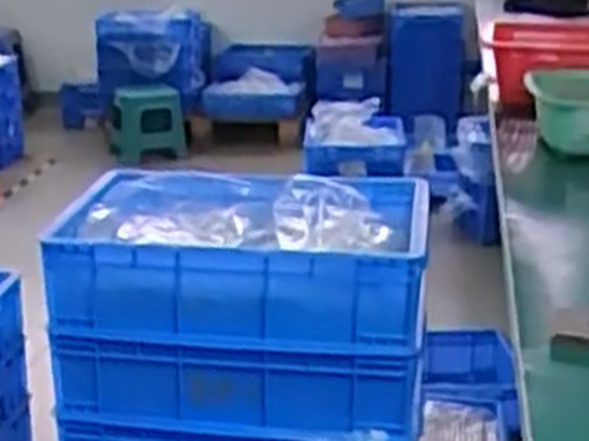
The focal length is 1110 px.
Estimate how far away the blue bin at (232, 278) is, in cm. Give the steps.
Endpoints: (40, 251), (428, 266)
Physical span ≈ 44.5 cm
Span in the image = √((428 - 40)² + (266 - 251)²) = 388 px
Distance = focal length × physical span / span in the image = 1110 × 44.5 / 388 = 127.3 cm
